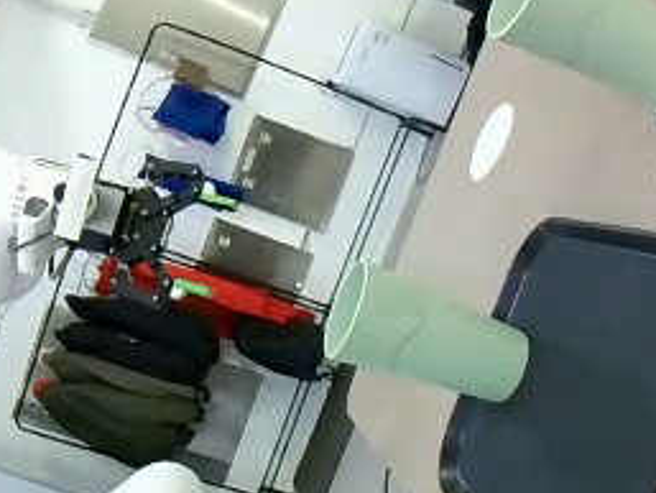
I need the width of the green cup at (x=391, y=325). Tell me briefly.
That'd be about 0.070 m.
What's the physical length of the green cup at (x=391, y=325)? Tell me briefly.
Roughly 0.169 m at its longest.
